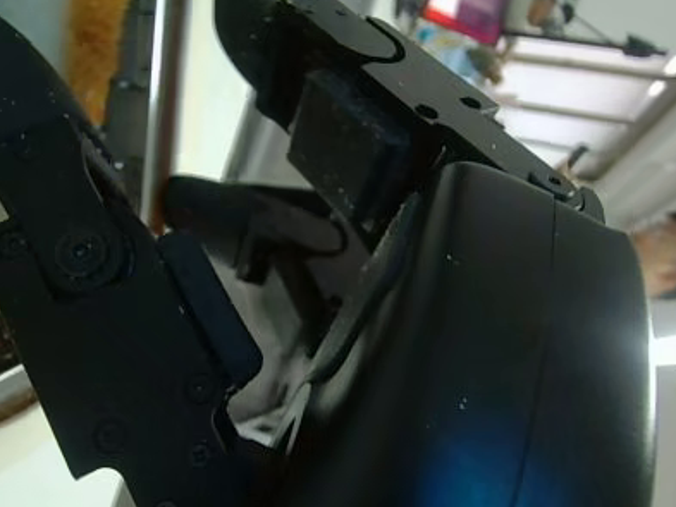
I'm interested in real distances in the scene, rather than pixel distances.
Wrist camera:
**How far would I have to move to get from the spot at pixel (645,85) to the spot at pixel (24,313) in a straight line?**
157 inches

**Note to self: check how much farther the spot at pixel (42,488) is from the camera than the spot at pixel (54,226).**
13 inches

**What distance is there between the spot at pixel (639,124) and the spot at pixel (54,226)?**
167 inches

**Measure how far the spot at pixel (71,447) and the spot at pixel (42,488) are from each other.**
17 inches

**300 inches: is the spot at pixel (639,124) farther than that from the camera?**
no

